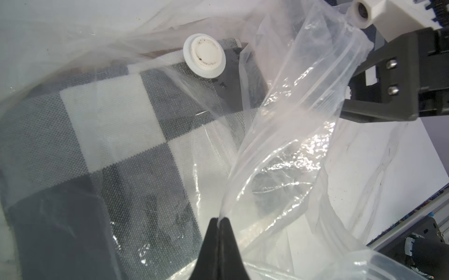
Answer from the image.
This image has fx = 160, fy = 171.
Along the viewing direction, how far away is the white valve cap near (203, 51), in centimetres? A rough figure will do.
I'd estimate 19 centimetres.

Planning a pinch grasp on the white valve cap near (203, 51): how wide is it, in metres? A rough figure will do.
About 0.06 metres, judging by the image.

